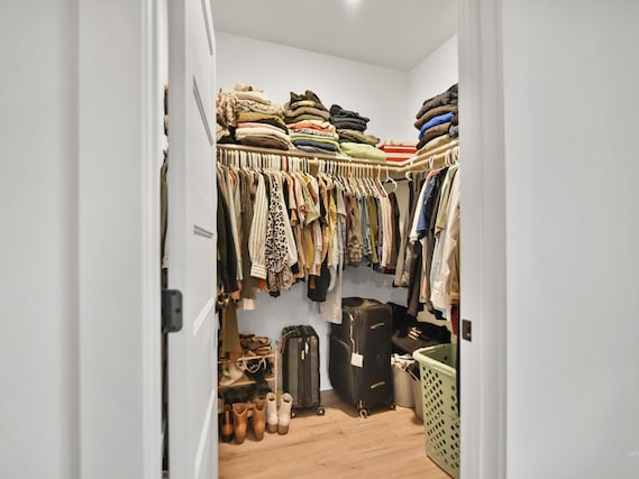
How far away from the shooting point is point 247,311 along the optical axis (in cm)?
246

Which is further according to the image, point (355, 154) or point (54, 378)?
point (355, 154)

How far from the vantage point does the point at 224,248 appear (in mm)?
1738

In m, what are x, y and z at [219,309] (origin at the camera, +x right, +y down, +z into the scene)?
(-0.59, 0.41, 1.88)

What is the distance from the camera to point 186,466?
62cm

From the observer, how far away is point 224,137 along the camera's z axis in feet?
7.08

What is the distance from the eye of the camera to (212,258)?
1.13 metres

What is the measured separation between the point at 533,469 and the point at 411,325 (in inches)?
72.1

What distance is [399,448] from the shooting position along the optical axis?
1.90 meters

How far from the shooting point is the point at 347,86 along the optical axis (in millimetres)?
2769

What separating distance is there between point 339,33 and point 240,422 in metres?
2.80

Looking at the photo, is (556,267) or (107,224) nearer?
(107,224)

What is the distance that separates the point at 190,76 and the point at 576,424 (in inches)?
51.1

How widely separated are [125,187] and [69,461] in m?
0.41

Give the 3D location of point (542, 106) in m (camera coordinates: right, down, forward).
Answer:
(0.59, -0.35, 0.82)

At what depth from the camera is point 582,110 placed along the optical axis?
2.84ft

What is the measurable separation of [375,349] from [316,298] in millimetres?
568

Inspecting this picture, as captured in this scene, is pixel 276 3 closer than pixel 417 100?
Yes

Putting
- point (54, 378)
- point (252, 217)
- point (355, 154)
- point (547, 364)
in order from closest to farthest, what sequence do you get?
point (54, 378) → point (547, 364) → point (252, 217) → point (355, 154)

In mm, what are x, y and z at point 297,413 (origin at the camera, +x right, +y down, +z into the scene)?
(-163, 1272, 2301)

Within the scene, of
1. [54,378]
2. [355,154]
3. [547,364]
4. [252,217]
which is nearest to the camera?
[54,378]

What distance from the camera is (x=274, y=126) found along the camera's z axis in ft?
7.35

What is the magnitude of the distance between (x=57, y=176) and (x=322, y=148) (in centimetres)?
204
